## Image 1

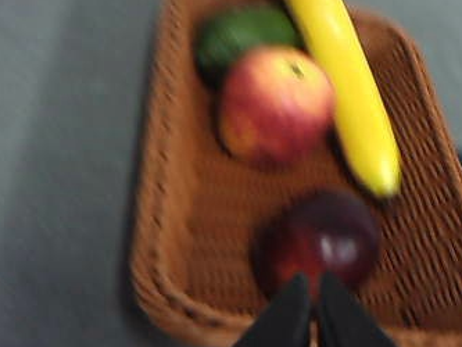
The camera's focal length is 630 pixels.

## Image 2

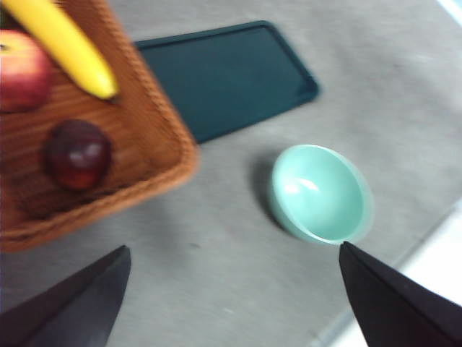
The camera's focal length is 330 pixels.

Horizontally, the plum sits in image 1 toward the right.
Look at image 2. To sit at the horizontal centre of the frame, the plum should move right.
